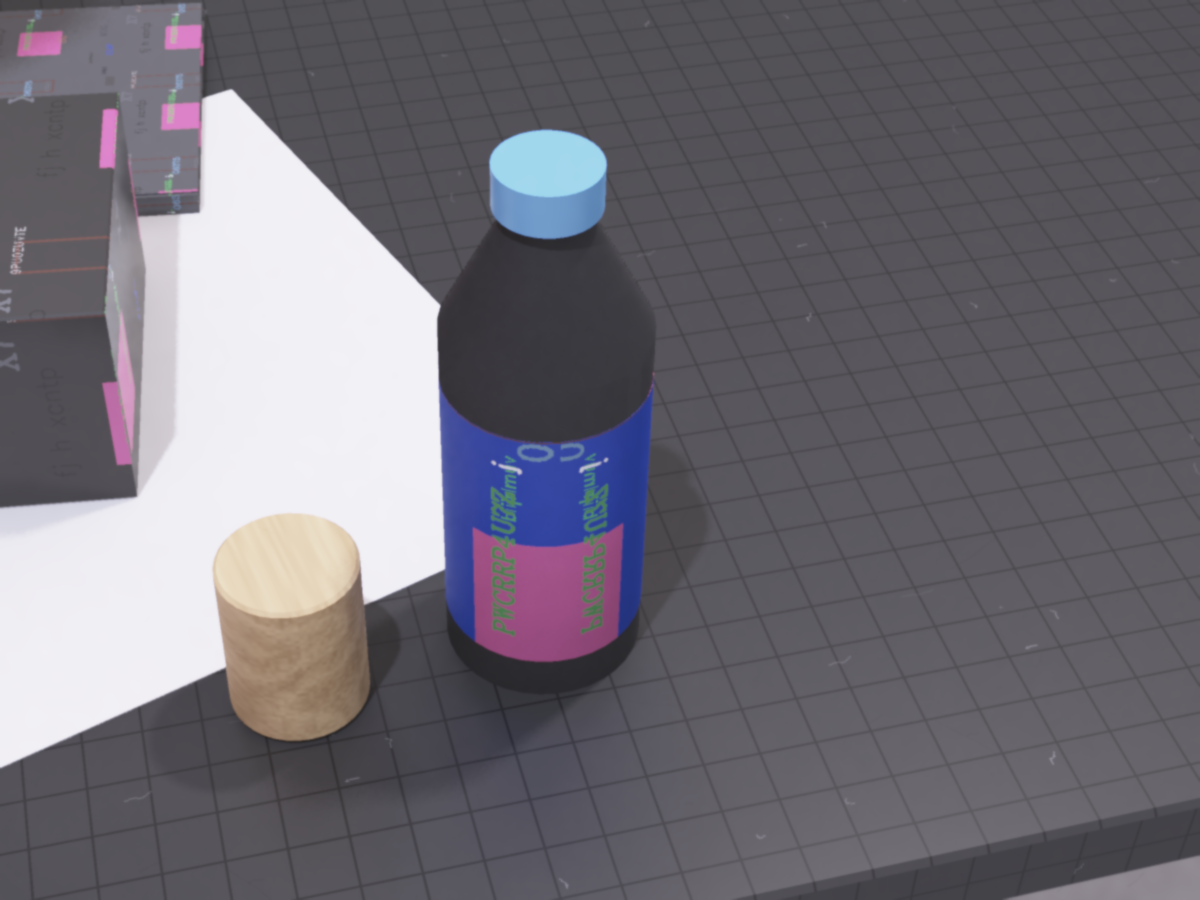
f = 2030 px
**Check the photo: how much farther is the surface at 435,333 than the surface at 340,662 (m)? Reply in plain English.**
0.157 meters farther.

**From this vantage point, how far off is the cylinder located at 292,625 (m)? Reply in plain English.**
Around 0.567 meters.

**Find the distance between the surface at 848,718 and the camera. Report lengths in m. Reply in plain English.**
The depth is 0.615 meters.

**Which one is more in the foreground, the surface at 645,273 or the surface at 546,344? Reply in plain English.**
The closer one is the surface at 546,344.

